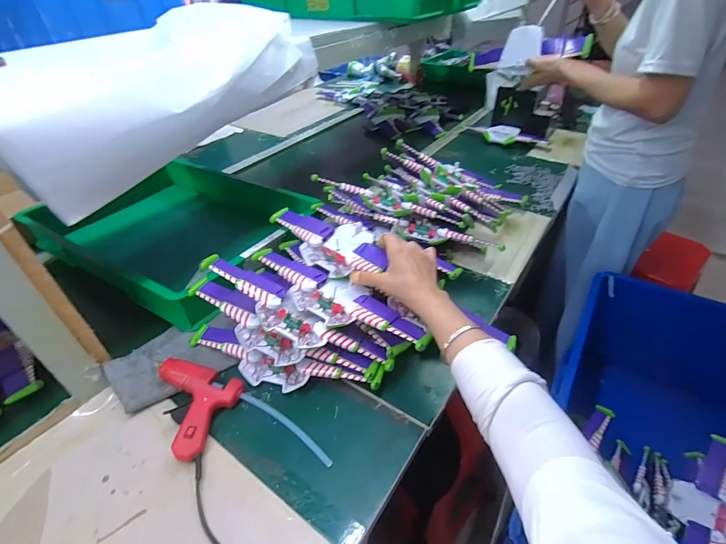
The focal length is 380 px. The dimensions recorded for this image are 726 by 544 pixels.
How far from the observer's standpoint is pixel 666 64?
2.147ft

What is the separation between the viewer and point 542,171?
102.8 centimetres

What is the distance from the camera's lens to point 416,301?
1.540 feet

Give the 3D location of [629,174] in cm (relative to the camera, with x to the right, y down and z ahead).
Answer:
(59.5, -21.8, 84.7)

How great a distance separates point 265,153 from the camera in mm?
1199

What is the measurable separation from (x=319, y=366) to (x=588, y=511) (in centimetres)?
35.4

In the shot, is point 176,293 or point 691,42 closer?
point 176,293

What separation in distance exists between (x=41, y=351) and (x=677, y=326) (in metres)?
1.26

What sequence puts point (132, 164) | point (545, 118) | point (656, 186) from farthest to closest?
point (545, 118)
point (656, 186)
point (132, 164)

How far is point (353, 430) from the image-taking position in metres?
0.48

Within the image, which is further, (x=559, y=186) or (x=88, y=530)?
(x=559, y=186)

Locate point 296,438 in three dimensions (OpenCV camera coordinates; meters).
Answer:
(-0.083, 0.209, 0.478)

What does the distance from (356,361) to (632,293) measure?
0.83 m

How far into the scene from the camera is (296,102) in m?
1.60

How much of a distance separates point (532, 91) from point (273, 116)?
930mm

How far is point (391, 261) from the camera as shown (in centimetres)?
52.5

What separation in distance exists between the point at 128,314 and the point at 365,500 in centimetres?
70.3

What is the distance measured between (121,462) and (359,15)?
0.94 metres

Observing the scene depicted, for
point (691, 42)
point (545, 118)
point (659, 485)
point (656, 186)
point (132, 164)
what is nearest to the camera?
point (132, 164)

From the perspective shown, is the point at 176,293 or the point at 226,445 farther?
the point at 176,293

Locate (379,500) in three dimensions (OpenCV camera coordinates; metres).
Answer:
(0.019, 0.253, 0.420)

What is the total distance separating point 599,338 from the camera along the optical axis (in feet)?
3.29

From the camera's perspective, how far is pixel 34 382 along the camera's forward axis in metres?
0.54
